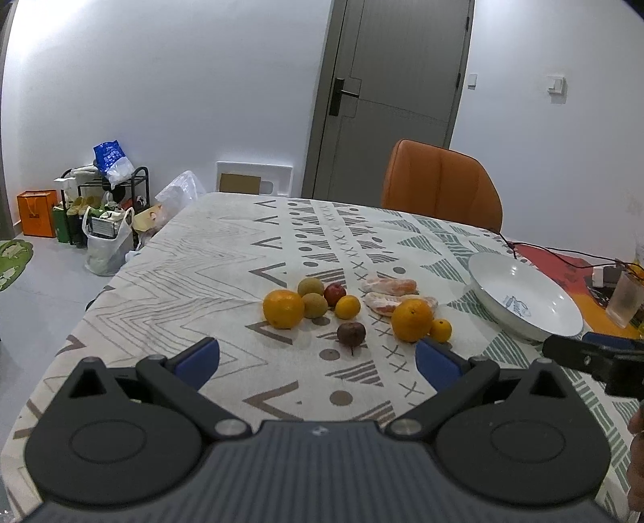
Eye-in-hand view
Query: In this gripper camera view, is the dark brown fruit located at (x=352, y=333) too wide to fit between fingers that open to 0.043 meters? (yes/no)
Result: No
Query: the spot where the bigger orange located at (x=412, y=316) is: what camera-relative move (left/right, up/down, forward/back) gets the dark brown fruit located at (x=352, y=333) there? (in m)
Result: Right: 0.058 meters / up: 0.012 meters / forward: 0.008 meters
